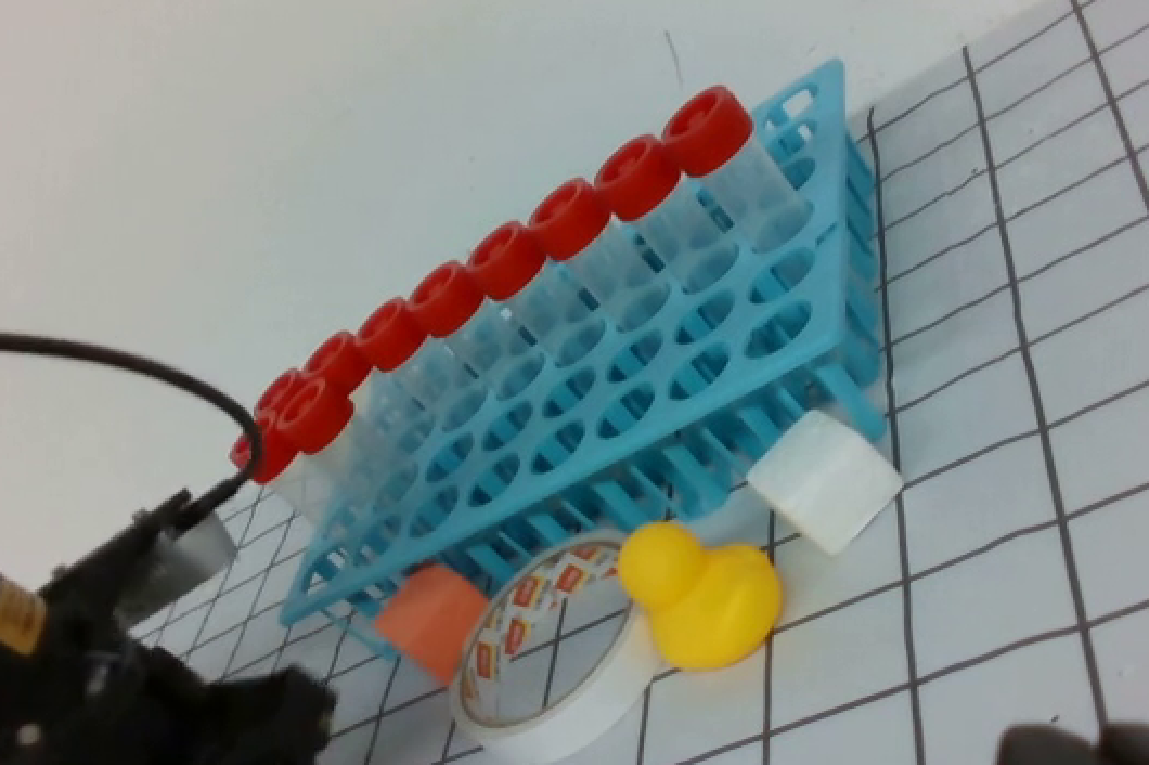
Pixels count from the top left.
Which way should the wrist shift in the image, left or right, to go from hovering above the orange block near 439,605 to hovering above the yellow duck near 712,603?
Right.
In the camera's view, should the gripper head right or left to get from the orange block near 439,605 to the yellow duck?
Right.
